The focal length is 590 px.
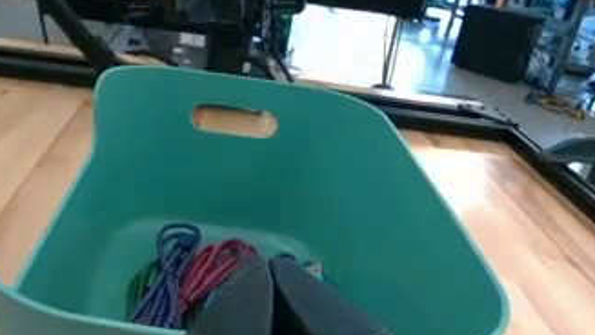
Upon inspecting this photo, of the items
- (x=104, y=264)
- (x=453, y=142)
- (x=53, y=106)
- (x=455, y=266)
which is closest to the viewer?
(x=455, y=266)

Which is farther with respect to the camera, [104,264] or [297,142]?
[297,142]

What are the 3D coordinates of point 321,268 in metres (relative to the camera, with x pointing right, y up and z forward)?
(0.015, -0.070, 0.413)

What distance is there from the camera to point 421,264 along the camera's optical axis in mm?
282

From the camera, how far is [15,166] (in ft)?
1.59

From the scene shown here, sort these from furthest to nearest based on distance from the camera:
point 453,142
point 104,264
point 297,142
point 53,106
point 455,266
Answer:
point 453,142 > point 53,106 > point 297,142 > point 104,264 > point 455,266

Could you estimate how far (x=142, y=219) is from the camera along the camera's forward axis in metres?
0.42

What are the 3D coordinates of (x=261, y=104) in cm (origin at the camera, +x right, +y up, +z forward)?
(-2.6, 4.3, 41.1)

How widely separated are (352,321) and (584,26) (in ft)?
18.79

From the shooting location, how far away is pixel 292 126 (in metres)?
0.42

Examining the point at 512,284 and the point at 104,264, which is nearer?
the point at 104,264

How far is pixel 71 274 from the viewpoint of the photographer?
31.7cm

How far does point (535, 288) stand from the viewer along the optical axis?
18.39 inches

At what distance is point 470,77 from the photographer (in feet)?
16.79

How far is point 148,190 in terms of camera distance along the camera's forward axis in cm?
41.5

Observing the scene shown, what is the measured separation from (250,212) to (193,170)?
5.3cm

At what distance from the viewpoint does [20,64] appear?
0.70 m

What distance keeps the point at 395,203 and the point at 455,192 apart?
29.9cm

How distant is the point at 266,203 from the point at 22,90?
0.39 m

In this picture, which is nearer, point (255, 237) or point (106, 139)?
point (106, 139)

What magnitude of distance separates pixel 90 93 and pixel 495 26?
5045mm

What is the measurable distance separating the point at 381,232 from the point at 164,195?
16.5 centimetres

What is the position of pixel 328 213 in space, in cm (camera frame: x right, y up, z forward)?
(2.0, -3.2, 41.6)
